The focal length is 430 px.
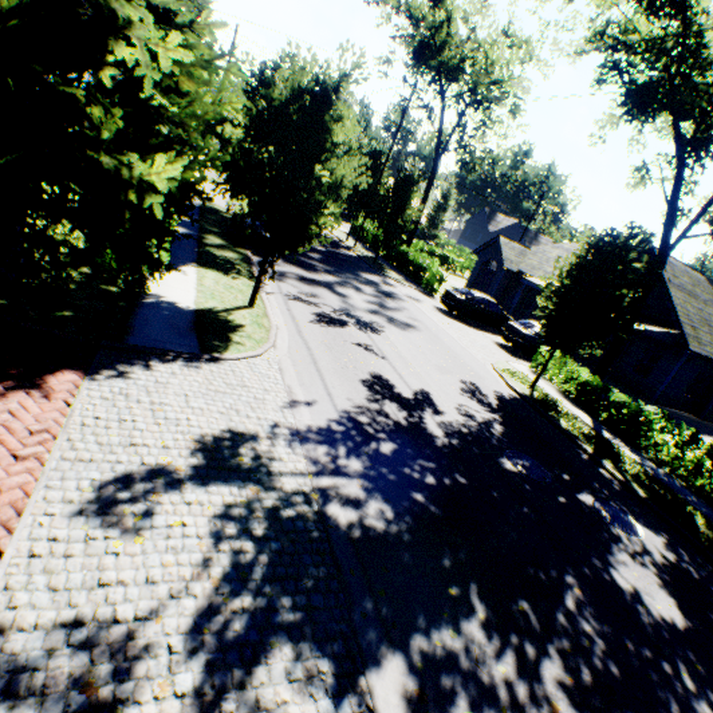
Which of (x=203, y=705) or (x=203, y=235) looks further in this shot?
(x=203, y=235)

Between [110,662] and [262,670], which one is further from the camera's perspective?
[262,670]

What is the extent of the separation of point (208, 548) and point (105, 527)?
108 centimetres

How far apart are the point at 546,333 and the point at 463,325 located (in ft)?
25.4

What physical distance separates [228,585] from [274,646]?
0.79 meters

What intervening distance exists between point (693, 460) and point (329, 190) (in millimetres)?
14067

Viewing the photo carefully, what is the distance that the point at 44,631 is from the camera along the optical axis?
3548mm

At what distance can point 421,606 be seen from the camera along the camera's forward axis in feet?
16.8

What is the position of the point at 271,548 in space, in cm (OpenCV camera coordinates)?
(-100, 228, 503)

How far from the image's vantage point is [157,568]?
14.2 feet

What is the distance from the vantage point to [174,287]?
11547 millimetres

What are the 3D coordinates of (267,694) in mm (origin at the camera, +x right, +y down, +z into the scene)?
(-762, 2913, 3621)

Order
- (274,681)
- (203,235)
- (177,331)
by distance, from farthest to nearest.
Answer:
(203,235) > (177,331) > (274,681)

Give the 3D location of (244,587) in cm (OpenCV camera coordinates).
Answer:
(-116, 242, 445)

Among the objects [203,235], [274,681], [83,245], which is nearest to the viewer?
[274,681]

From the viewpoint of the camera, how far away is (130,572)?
13.8ft

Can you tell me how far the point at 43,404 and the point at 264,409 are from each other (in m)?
3.19

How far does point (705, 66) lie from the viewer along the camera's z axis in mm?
11849

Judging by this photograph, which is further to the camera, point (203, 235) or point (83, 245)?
point (203, 235)

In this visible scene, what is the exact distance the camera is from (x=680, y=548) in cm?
901

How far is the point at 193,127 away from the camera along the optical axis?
27.0ft

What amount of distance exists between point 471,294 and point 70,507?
2193cm

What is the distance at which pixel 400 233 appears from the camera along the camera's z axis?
95.2 feet
